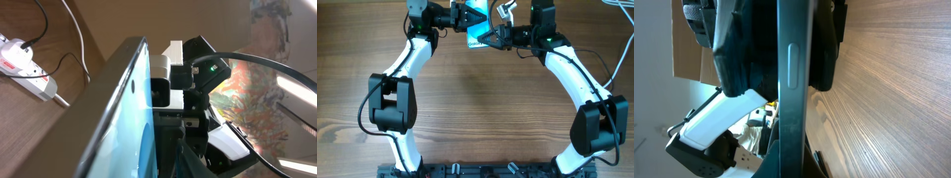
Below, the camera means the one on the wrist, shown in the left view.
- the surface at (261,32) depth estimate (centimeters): 220.2
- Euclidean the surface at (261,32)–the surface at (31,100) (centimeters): 264.2
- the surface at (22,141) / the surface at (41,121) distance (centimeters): 6.3
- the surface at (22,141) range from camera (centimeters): 32.0
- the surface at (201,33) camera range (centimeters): 80.8
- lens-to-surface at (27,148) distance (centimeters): 32.5
